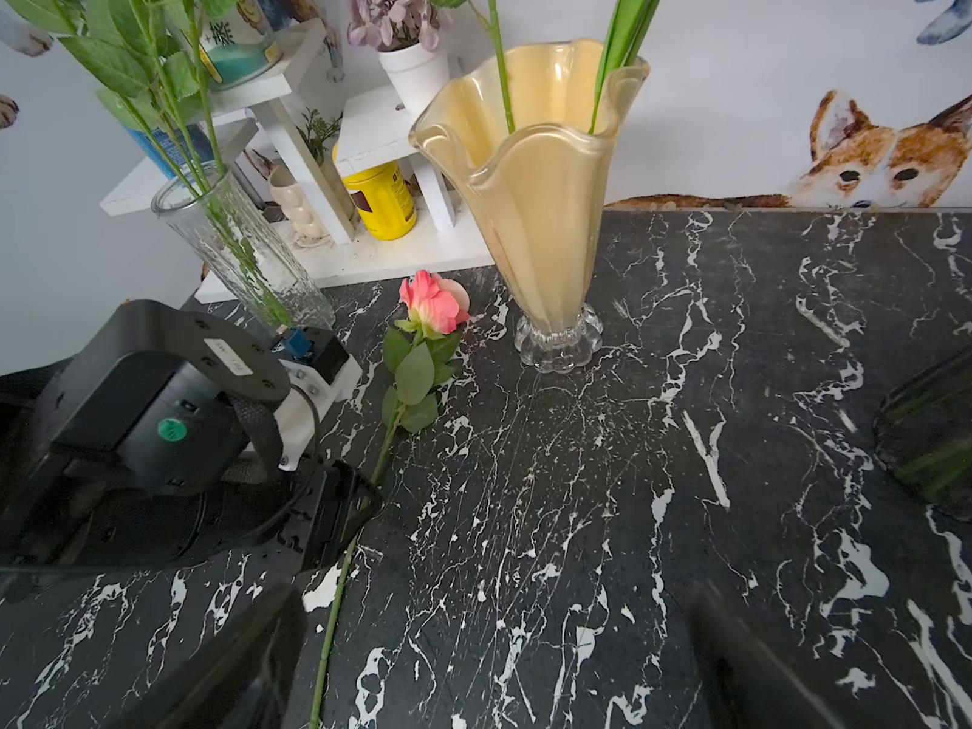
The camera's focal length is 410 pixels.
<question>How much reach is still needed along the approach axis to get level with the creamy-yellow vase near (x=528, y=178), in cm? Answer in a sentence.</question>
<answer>The fingertips would draw level with the creamy-yellow vase near (x=528, y=178) after a forward move of 20.2 cm.</answer>
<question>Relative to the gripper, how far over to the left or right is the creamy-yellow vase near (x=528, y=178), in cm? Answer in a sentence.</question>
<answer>To be in line with the creamy-yellow vase near (x=528, y=178), the fingertips should slide 1.6 cm to the right.</answer>
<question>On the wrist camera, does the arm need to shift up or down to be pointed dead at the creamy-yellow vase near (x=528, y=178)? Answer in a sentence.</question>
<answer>As shown by the wrist cam, the gripper reaches the creamy-yellow vase near (x=528, y=178) in aim by moving up.</answer>
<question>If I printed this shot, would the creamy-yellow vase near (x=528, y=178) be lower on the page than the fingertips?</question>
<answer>No.</answer>
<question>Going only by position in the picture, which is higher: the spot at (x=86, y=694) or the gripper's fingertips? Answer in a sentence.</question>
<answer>In the picture, the gripper's fingertips appear higher than the spot at (x=86, y=694).</answer>
